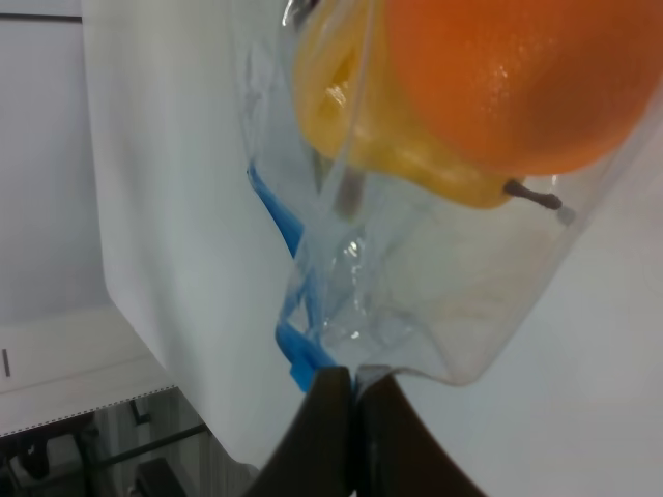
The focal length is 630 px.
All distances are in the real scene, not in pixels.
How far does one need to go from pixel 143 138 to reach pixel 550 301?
0.435m

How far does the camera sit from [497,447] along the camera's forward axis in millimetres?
274

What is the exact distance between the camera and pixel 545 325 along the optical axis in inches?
9.55

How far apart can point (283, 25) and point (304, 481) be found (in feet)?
1.014

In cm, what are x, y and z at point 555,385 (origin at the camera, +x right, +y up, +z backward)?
(8.5, -5.2, -24.4)

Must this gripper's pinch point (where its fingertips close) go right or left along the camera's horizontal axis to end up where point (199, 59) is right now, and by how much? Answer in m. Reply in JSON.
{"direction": "left", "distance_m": 0.097}

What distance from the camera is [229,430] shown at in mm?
521

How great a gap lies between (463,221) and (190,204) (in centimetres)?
30.1

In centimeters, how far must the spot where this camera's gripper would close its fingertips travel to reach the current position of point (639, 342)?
13.6

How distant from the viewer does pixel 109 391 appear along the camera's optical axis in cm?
152.5

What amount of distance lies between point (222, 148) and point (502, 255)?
251mm

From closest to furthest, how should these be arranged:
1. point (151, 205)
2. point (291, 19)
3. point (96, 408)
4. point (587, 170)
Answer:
point (587, 170)
point (291, 19)
point (151, 205)
point (96, 408)

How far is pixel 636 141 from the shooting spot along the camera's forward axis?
201 millimetres

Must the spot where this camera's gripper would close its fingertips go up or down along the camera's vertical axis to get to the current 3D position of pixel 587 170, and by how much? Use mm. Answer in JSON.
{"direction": "up", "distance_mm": 57}

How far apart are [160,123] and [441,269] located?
1.119ft

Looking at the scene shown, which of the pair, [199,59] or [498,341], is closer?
[498,341]

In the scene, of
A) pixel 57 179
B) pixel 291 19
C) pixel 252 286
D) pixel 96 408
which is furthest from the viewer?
pixel 96 408

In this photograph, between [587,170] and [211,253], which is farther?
[211,253]

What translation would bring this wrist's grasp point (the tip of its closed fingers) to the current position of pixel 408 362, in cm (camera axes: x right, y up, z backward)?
(3.3, -2.4, -17.8)

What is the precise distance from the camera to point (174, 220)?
0.545 m

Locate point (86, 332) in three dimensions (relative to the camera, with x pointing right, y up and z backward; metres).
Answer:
(-0.551, -0.186, -1.416)

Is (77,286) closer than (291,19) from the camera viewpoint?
No

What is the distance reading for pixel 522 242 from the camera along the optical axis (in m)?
0.244

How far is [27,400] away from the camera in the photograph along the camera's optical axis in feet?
4.645

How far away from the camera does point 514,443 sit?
26.6 centimetres

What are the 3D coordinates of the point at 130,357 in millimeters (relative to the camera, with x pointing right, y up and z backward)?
(-487, -259, -1515)

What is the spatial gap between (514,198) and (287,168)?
0.160 meters
